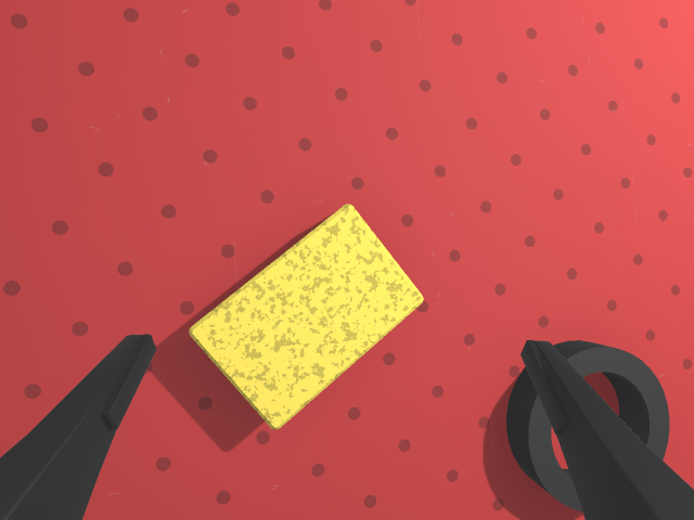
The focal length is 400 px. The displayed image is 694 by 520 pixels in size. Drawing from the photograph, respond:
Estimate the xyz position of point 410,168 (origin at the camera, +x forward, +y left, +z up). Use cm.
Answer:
(26.7, -4.2, 6.1)

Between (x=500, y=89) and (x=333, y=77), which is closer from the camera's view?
(x=333, y=77)

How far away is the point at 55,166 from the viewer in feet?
0.74

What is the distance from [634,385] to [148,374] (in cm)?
31.3

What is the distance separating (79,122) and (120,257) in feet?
0.26

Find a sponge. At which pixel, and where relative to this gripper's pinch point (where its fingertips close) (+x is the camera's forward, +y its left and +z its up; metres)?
(307,316), offset (0.108, 0.020, -0.007)

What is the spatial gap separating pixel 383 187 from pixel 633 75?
0.711 ft

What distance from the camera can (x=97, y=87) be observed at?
231 millimetres

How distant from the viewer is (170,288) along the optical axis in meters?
0.24

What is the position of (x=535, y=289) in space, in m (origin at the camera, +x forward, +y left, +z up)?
(0.285, -0.133, -0.021)

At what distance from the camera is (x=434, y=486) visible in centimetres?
26.8

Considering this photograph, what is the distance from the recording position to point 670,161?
30.9cm

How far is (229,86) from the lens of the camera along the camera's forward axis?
24.5 centimetres

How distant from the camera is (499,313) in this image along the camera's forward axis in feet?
0.92

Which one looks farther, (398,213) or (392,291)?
(398,213)

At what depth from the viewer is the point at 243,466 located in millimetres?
244

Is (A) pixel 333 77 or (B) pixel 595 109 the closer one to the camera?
(A) pixel 333 77
